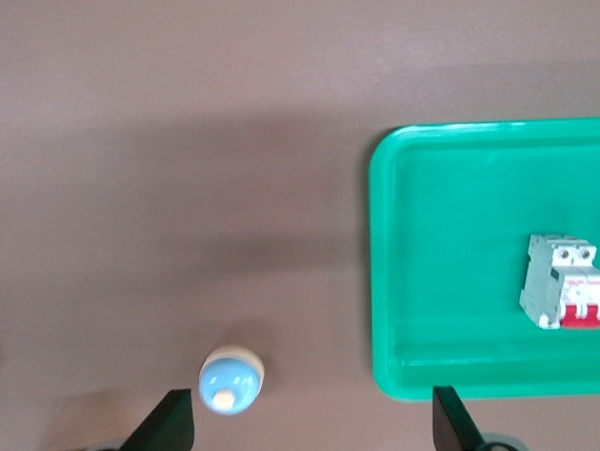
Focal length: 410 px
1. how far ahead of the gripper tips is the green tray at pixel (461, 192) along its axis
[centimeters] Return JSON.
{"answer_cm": 20.9}
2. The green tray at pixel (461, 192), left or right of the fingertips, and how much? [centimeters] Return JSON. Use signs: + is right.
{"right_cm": 12.2}
